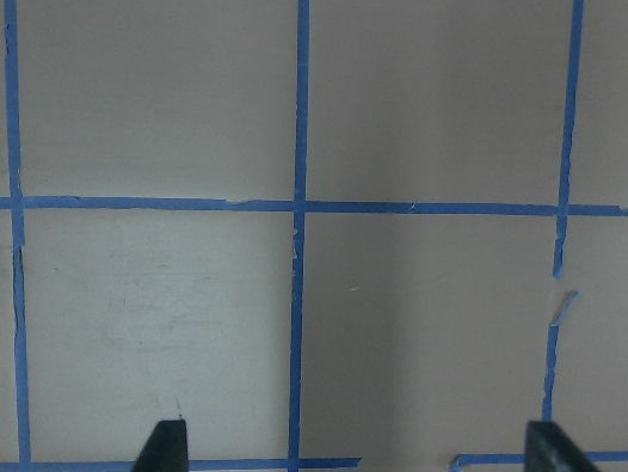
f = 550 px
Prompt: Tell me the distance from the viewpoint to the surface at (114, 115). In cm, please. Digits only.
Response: 46.6

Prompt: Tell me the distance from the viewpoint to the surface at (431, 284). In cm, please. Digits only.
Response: 50.6

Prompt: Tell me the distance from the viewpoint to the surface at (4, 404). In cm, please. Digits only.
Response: 48.9

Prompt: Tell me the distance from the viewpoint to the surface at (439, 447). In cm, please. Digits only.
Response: 52.6

